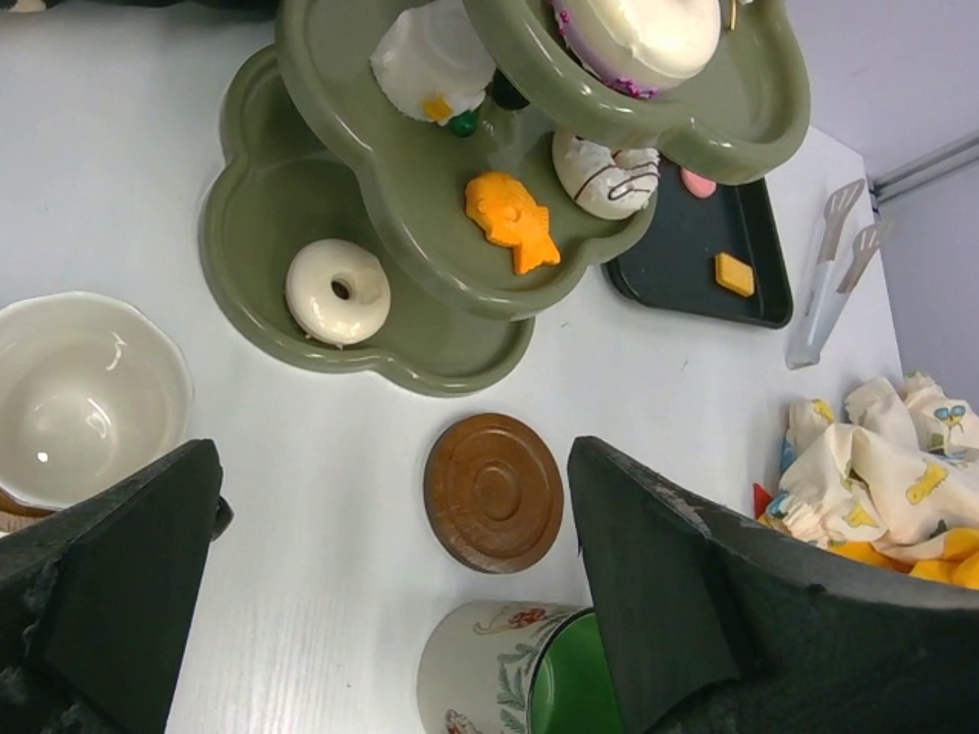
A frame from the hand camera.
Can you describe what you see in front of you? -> I see a white table with a tiered green stand holding donuts and other treats that may be toys. Around it are a white bowl, a round brown wooden disc, a mug with a green inside, and a dark tray with small items on it. Tongs and a crumpled patterned cloth lie off to the right.
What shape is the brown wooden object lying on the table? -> Round, like a flat disc.
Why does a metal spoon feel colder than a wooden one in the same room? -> Metal conducts heat away from your hand faster than wood does.
The white donut @ [337, 292]: nearer than 20 inches to the end effector's fingertips? -> Yes.
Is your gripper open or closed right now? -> My gripper is open.
